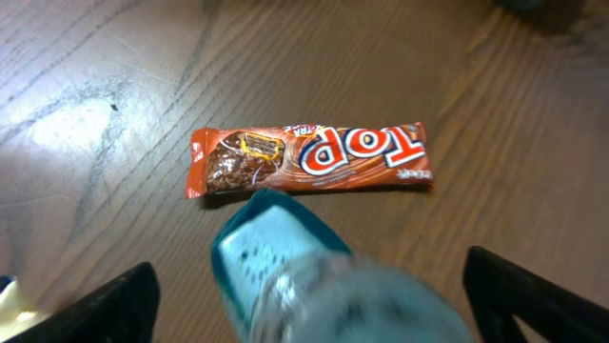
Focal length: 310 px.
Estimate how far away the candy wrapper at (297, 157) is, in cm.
21.4
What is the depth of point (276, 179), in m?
0.202
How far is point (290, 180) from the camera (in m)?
0.206
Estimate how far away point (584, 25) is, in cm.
29.9
